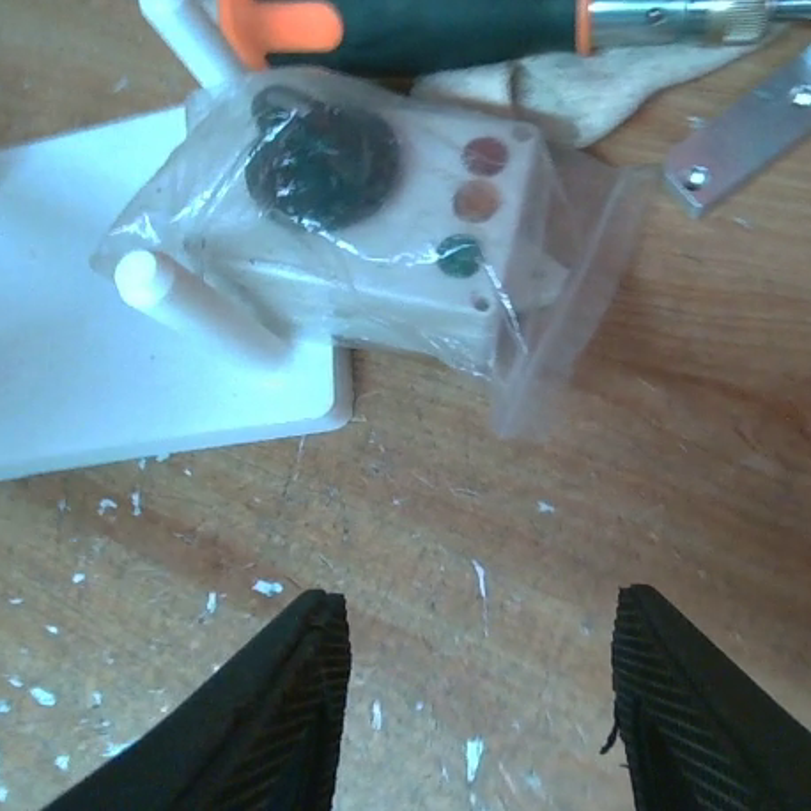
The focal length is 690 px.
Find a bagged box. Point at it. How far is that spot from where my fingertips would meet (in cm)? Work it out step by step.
Where the fingertips would meet: at (482, 619), depth ≈ 9.6 cm
Bagged box: at (393, 227), depth ≈ 16.9 cm
Forward = object depth - fingertip depth = 16.9 - 9.6 = 7.3 cm
Right of the fingertips ≈ -2.1 cm
Down from the fingertips ≈ -7.1 cm
Distance = √(forward² + right² + down²) = √(7.3² + (-2.1)² + (-7.1)²) = 10.4 cm
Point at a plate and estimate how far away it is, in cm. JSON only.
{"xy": [75, 369], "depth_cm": 21.5}
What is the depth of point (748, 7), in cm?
19.2
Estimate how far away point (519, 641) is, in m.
0.18
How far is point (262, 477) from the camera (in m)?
0.21
